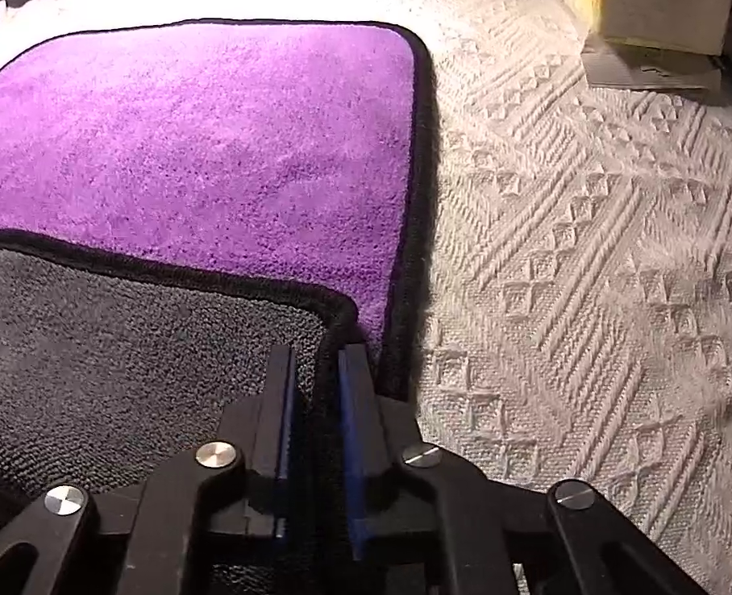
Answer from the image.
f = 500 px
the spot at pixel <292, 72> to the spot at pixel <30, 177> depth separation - 0.045 m
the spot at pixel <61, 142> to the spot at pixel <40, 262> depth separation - 0.050 m
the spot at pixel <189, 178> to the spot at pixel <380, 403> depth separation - 0.090 m
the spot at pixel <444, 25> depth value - 0.275 m
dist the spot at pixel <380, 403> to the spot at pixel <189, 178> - 0.135 m
